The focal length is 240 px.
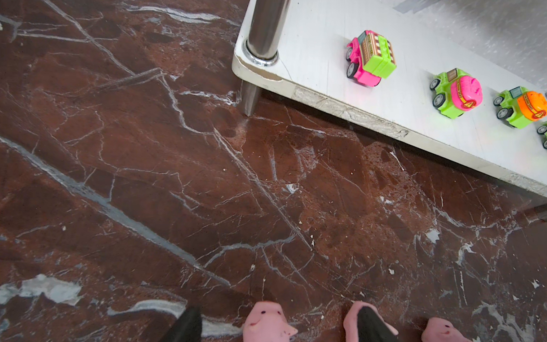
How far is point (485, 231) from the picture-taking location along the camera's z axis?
0.967 feet

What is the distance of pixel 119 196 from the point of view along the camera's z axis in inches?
7.41

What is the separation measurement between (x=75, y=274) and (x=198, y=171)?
0.10 metres

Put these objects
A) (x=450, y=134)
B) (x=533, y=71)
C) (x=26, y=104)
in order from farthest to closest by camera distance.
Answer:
(x=533, y=71) → (x=450, y=134) → (x=26, y=104)

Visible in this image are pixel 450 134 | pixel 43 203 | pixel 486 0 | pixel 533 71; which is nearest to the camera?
pixel 43 203

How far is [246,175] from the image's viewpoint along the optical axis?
0.746 feet

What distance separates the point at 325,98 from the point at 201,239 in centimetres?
15.0

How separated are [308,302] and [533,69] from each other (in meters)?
0.69

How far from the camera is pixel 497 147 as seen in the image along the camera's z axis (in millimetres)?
264

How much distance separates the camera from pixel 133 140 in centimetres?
21.1

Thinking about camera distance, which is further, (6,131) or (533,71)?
(533,71)

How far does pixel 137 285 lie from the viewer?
0.545 ft

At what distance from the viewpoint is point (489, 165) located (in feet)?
0.82

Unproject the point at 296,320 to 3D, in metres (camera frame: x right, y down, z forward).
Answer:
(0.018, 0.110, 0.185)

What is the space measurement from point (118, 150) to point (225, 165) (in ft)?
0.28

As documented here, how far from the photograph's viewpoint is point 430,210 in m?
0.28

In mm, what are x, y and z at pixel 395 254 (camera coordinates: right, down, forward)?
(124, 80, 239)

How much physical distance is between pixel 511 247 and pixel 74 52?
0.53 metres

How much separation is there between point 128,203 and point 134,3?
21.7cm

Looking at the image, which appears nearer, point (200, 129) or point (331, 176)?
point (200, 129)

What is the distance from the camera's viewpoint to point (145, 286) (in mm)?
167

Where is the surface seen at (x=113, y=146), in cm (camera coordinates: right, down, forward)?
(-13.0, -1.8, 20.4)

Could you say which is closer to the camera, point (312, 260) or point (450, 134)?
point (312, 260)
